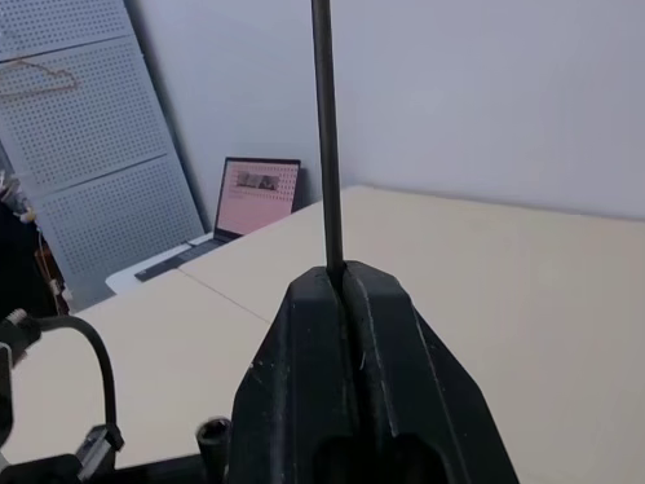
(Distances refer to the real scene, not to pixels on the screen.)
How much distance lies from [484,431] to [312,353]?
0.075 feet

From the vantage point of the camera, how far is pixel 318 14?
0.08 m

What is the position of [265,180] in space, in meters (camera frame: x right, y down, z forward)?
(-0.119, -0.127, 1.052)

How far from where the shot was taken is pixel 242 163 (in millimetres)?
1118

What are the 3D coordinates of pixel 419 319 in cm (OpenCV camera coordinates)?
(1.4, 1.1, 7.5)

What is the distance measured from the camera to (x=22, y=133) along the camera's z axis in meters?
1.15

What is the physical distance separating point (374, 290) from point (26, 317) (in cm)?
15.2

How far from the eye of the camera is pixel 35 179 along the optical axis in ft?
3.87

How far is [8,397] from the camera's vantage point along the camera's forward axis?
0.15m

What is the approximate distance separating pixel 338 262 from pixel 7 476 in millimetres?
133

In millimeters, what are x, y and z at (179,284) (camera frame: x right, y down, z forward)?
(-211, 62, 738)

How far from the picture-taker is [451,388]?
0.07 metres

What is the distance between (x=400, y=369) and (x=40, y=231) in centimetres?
134.6

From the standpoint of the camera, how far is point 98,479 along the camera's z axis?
17.0 centimetres

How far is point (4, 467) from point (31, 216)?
4.068 feet

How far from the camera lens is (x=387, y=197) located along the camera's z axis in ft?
2.79

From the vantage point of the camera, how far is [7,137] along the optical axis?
44.43 inches
